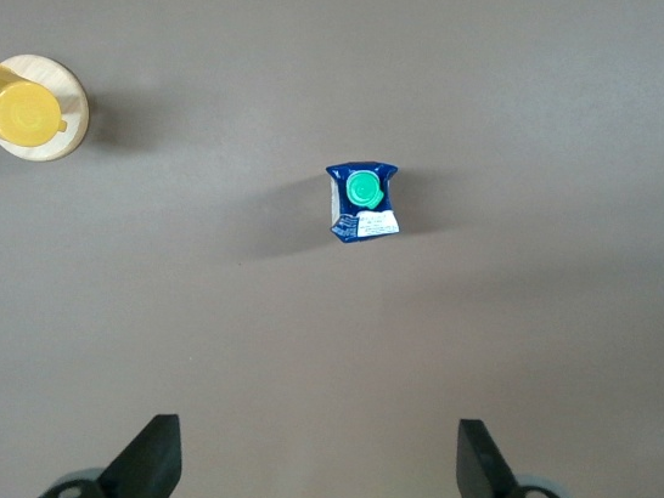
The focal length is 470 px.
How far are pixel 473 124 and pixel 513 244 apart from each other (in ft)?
0.558

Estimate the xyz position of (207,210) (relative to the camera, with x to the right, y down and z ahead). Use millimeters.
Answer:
(-166, -51, 639)

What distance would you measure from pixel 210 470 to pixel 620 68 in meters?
0.794

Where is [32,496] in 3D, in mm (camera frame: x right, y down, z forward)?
(-448, 371, 702)

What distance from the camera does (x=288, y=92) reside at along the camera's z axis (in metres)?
0.615

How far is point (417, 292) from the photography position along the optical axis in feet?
2.121

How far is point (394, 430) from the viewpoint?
2.214ft

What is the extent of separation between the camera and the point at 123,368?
67.2 centimetres

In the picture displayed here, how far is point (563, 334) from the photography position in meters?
0.649

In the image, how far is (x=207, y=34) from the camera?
0.609m

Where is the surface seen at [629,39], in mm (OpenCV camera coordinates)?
(381, -269, 595)

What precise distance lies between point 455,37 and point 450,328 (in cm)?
38.5

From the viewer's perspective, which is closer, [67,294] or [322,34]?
[322,34]

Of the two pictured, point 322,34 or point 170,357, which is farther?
point 170,357

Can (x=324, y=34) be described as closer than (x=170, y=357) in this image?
Yes

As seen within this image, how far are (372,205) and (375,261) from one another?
0.716 ft

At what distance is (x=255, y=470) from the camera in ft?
2.259

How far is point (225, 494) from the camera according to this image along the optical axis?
0.695 metres

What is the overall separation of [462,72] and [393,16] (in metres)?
0.112

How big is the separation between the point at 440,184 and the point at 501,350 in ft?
0.825

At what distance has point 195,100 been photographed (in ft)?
2.034
